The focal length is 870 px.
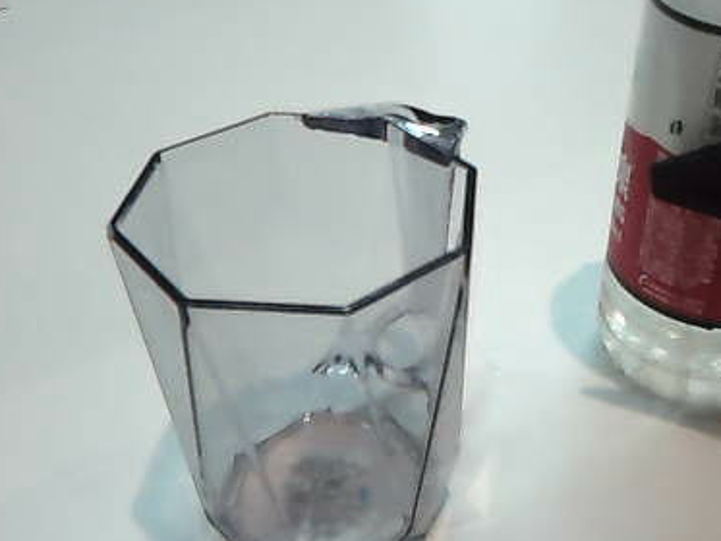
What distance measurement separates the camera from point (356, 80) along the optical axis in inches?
19.02

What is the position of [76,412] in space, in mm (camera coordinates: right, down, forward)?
(-91, 46, 299)

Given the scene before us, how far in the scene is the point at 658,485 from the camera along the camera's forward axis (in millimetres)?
260

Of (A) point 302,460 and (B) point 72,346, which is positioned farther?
(B) point 72,346

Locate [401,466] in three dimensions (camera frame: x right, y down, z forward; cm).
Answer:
(1.0, 4.8, 21.7)

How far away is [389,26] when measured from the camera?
1.775 feet

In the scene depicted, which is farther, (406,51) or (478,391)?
(406,51)

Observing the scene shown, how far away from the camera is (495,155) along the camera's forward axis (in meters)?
0.415

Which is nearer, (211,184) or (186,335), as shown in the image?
(186,335)

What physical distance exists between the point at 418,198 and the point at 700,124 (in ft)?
0.254

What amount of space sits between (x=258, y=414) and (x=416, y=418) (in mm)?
37

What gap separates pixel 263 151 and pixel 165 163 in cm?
3.0

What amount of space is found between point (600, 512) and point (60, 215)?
25.7cm

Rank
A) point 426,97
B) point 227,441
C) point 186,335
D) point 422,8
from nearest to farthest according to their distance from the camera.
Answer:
point 186,335 < point 227,441 < point 426,97 < point 422,8

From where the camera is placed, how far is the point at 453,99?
18.20 inches

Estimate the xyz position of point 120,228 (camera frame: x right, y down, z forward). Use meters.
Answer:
(-0.051, -0.009, 0.195)

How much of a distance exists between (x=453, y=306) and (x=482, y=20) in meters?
0.396

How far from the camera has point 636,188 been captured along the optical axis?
0.248 metres

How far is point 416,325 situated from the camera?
186 millimetres

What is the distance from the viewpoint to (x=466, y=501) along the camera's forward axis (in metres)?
0.260

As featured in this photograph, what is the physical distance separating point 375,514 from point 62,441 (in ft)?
0.377

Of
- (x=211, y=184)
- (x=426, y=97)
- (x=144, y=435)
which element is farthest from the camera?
(x=426, y=97)

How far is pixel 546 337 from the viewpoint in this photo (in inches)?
12.33
